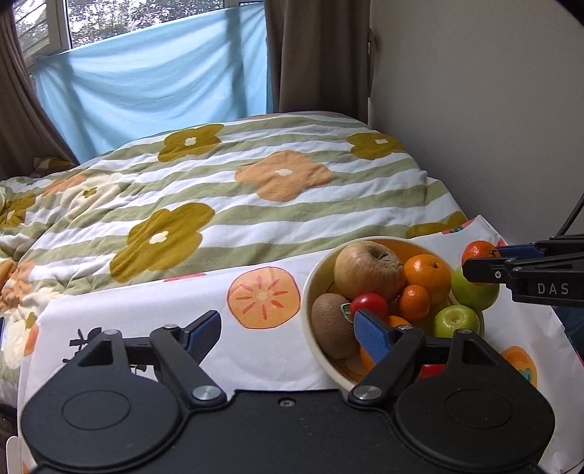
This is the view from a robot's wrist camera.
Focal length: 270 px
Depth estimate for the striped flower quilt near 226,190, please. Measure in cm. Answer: 74.8 centimetres.
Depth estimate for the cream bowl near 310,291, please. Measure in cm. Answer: 26.8 centimetres.
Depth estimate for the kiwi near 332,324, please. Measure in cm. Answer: 23.0 centimetres.
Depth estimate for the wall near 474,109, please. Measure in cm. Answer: 64.7 centimetres.
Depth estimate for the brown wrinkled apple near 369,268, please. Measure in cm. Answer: 24.0 centimetres.
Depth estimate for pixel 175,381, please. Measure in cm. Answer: 6.7 centimetres.
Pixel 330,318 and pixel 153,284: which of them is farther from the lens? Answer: Pixel 153,284.
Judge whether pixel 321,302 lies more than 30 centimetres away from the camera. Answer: No.
